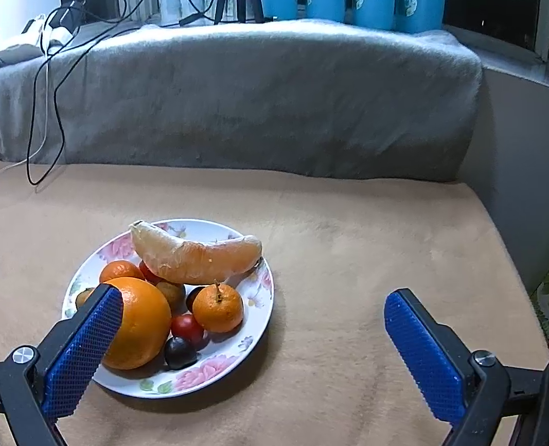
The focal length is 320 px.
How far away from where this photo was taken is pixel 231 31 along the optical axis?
0.316 meters

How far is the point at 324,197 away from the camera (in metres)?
0.379

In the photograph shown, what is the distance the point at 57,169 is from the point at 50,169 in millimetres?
16

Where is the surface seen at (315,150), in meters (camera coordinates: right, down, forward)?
(0.053, -0.092, 0.398)

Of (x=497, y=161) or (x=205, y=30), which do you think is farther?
(x=497, y=161)

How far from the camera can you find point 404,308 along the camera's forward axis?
0.100m

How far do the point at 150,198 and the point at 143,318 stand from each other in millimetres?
224

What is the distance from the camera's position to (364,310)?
0.836 ft

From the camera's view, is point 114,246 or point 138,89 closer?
point 114,246

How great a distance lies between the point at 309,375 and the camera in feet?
0.691

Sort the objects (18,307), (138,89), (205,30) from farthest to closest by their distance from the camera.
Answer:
(138,89)
(205,30)
(18,307)

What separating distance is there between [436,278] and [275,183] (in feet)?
0.745

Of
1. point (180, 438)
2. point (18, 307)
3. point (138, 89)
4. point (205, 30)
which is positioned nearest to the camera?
point (180, 438)

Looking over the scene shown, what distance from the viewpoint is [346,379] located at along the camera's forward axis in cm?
20.7

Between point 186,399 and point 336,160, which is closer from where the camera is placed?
point 186,399

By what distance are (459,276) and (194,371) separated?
0.252 m

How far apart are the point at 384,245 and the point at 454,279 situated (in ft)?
0.273

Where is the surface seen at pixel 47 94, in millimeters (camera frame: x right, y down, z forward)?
(-343, -189, 361)

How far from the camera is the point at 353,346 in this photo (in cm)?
22.9

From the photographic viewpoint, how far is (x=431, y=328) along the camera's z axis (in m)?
0.085

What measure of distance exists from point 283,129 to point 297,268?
18.2 centimetres

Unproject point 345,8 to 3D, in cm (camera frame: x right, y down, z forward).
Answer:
(14.2, -39.9, 48.9)

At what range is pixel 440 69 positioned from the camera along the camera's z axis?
0.994 ft
